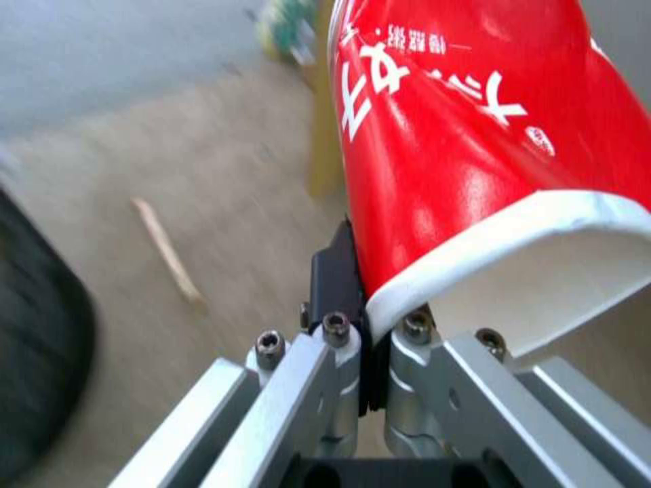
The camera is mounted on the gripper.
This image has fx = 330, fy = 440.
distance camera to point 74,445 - 39 cm
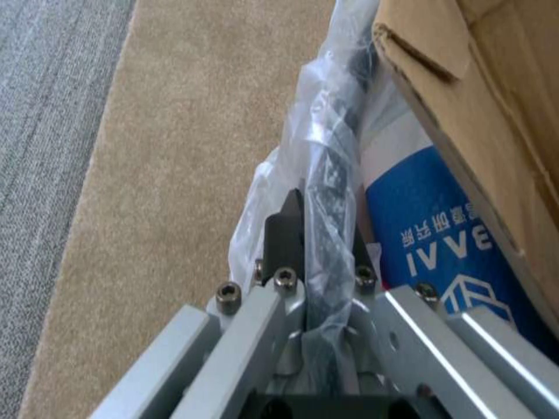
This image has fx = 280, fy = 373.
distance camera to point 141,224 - 41 cm
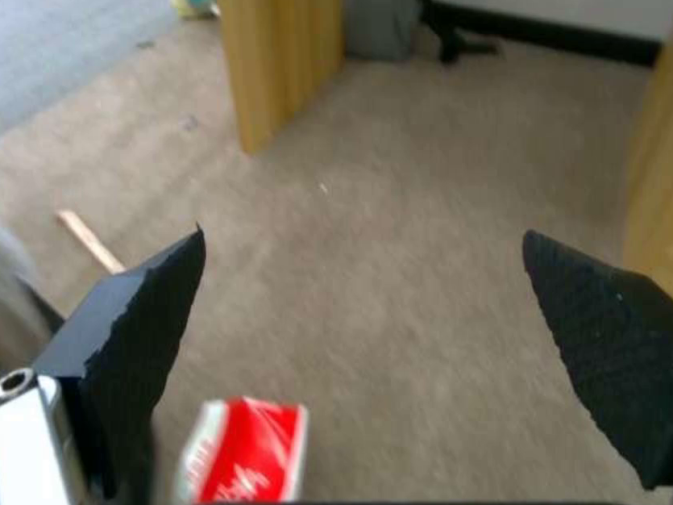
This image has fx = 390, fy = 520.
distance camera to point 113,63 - 109 cm
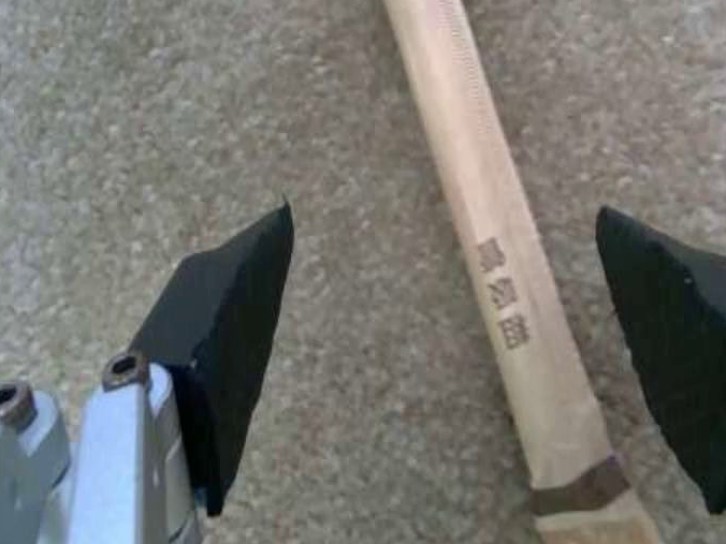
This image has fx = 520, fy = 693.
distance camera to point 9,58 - 17 cm
